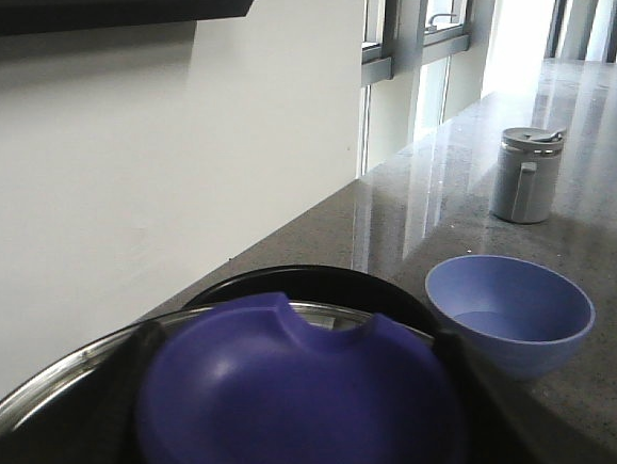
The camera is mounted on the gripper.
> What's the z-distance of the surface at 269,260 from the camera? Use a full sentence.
The camera sees the surface at 269,260 at a depth of 26.0 in.
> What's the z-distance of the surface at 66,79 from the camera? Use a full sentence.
The camera sees the surface at 66,79 at a depth of 16.0 in.
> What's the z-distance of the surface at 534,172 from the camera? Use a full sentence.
The camera sees the surface at 534,172 at a depth of 28.3 in.
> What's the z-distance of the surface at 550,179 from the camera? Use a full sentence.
The camera sees the surface at 550,179 at a depth of 29.0 in.
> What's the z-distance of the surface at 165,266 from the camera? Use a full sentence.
The camera sees the surface at 165,266 at a depth of 22.1 in.
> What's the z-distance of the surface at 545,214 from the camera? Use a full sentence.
The camera sees the surface at 545,214 at a depth of 30.3 in.
